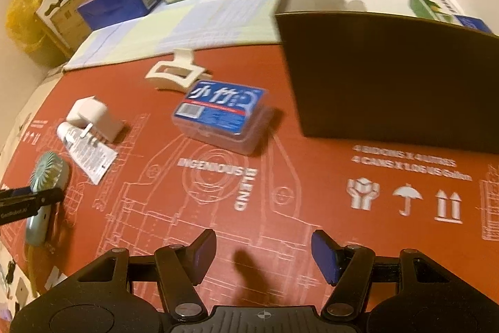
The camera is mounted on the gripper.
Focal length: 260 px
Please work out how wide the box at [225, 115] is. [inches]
That'd be about 2.3 inches.
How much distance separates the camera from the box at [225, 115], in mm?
About 209 millimetres.
